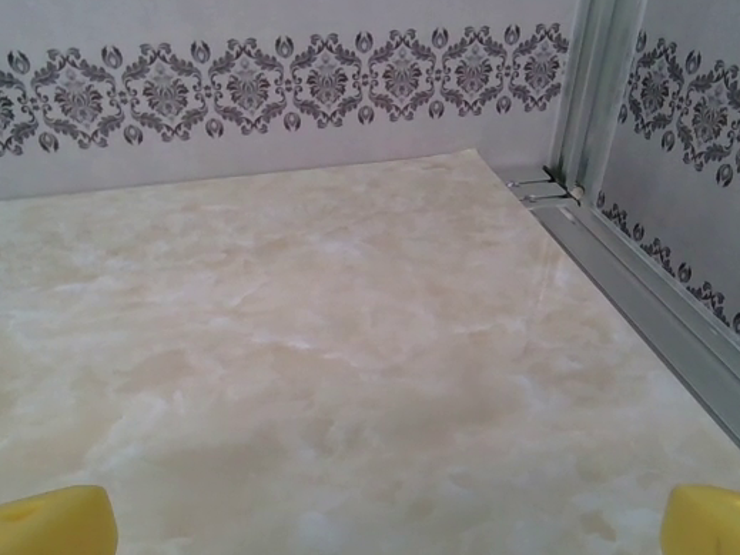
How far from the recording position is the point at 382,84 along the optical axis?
442 millimetres

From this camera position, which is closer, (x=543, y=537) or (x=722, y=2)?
(x=543, y=537)

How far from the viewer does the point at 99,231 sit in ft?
1.268

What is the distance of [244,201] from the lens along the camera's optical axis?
421 millimetres

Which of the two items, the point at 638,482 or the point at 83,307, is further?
the point at 83,307

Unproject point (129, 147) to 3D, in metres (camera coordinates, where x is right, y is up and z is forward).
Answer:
(-0.180, 0.097, 0.427)

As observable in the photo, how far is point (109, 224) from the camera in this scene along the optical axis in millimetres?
393

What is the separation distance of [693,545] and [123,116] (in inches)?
17.04

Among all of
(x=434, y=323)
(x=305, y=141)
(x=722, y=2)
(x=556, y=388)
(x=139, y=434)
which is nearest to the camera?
(x=139, y=434)

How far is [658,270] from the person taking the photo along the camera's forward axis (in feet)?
1.331

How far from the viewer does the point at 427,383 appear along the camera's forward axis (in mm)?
274

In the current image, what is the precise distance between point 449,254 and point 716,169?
18.5cm

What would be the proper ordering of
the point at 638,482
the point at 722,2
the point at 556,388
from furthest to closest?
the point at 722,2 → the point at 556,388 → the point at 638,482

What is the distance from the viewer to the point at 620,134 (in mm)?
452

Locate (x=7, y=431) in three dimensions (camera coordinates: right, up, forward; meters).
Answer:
(-0.161, -0.068, 0.249)

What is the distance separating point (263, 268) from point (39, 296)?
0.128m

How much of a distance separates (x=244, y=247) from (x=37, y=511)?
297 mm

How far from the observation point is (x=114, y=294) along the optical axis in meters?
0.330

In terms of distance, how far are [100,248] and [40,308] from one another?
63mm

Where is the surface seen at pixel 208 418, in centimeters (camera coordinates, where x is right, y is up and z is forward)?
(-7.3, -6.5, 25.5)

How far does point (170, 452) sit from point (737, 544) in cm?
21.9

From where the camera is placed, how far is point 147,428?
0.251 meters

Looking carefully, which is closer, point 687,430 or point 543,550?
point 543,550
